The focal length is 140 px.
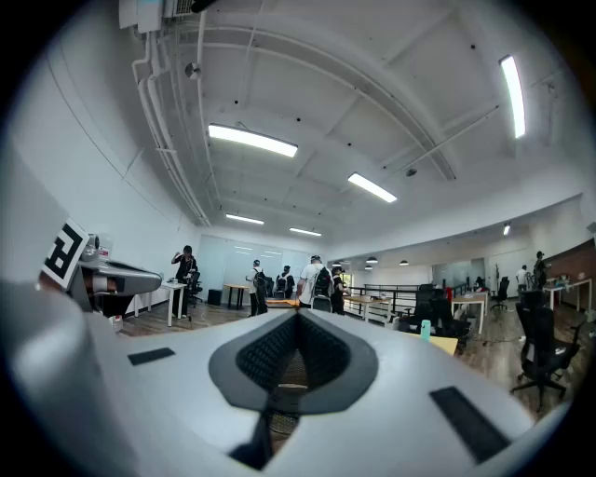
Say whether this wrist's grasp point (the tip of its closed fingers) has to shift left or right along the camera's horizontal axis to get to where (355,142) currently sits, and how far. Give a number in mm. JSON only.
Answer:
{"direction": "right", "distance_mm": 1057}

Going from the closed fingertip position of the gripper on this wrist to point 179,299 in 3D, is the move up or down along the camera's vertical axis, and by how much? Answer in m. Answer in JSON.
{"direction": "down", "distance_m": 1.269}

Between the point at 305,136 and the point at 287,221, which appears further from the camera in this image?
the point at 287,221

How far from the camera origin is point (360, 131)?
2.066 metres

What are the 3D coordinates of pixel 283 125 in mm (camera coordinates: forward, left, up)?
(2122, 320, 2075)

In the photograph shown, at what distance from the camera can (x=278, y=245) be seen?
5.880 meters

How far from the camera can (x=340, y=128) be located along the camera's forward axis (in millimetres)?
2073

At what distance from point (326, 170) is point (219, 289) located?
5205 millimetres

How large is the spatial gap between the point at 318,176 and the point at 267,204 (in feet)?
7.337

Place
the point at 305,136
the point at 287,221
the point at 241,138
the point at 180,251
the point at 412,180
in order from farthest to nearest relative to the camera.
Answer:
the point at 287,221 > the point at 180,251 > the point at 412,180 > the point at 305,136 > the point at 241,138

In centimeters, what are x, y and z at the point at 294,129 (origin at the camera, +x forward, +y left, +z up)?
(220.5, 11.9, 202.7)

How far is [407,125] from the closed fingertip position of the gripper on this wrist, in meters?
2.967

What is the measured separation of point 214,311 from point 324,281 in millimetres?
3397

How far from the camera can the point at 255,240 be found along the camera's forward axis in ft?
18.116

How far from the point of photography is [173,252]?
3135 mm

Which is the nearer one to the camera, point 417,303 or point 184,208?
point 417,303

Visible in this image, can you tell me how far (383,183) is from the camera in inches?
127.10

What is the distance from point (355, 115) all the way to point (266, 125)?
5.133 ft

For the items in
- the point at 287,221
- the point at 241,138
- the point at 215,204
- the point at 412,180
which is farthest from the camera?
the point at 287,221

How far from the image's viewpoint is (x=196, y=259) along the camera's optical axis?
14.559ft

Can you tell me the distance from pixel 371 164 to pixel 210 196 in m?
4.985

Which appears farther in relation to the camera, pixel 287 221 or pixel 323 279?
pixel 287 221

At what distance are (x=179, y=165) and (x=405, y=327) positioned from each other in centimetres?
591.8

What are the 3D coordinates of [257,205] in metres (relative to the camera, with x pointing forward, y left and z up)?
(4.802, 1.559, 1.218)

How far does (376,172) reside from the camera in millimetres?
2999

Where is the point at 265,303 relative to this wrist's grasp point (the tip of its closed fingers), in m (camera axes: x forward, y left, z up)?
(2.047, 0.574, -0.996)

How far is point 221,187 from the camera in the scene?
4211mm
